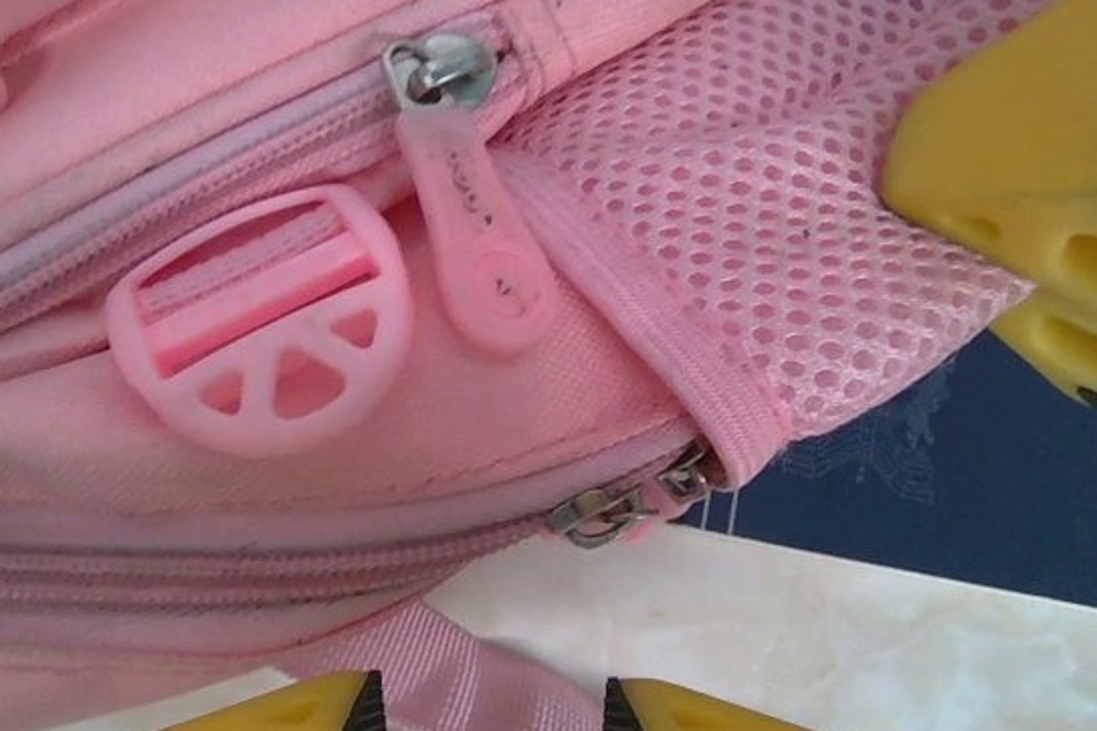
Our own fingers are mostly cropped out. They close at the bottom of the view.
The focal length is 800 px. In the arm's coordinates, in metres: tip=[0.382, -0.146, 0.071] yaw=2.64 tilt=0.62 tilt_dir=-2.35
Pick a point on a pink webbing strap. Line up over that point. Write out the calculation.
Pink webbing strap: pixel (463, 711)
Spot straight below the gripper: (444, 657)
Error right in the image ≈ 0.004 m
Error up in the image ≈ -0.009 m
Image right, in the arm's axes = (cos(yaw), sin(yaw)) = (cos(2.64), sin(2.64)) = (-0.877, 0.481)
Image up, in the arm's axes = (-sin(yaw), cos(yaw)) = (-0.481, -0.877)
Move = error right × image right + error up × image up = 0.004 × (-0.877, 0.481) + (-0.009) × (-0.481, -0.877) = (0.001, 0.010) m
Target = tip + move = (0.382, -0.146) + (0.001, 0.010) = (0.383, -0.136) m
Length of the move = √(0.001² + 0.010²) = 0.010 m
Lined up to begin with (within 0.02 m)? 0.010 < 0.02, so yes
